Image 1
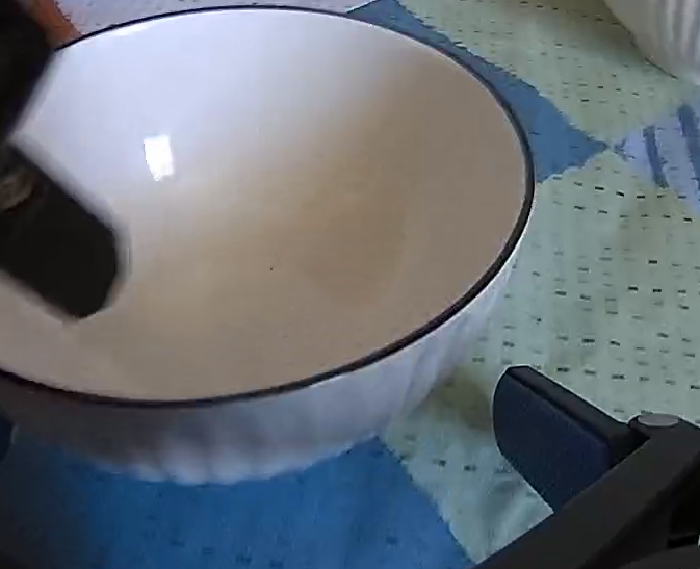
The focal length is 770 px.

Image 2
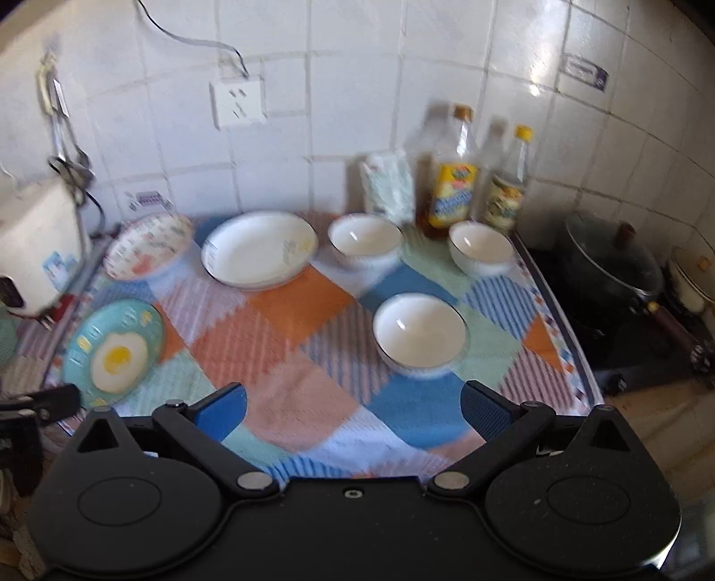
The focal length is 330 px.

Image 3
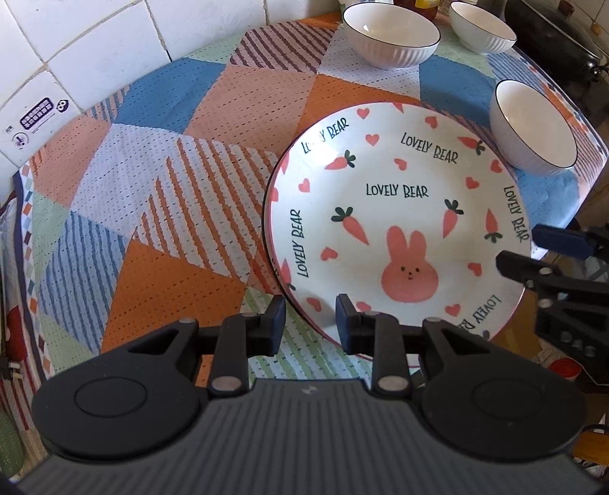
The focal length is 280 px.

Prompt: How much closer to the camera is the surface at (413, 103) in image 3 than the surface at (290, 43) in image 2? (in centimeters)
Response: 12.1cm.

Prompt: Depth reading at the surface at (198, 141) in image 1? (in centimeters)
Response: ~17.8cm.

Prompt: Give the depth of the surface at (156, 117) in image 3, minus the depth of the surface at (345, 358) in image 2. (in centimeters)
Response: -15.9cm.

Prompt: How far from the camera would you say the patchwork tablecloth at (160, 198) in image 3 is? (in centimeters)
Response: ~24.5cm.

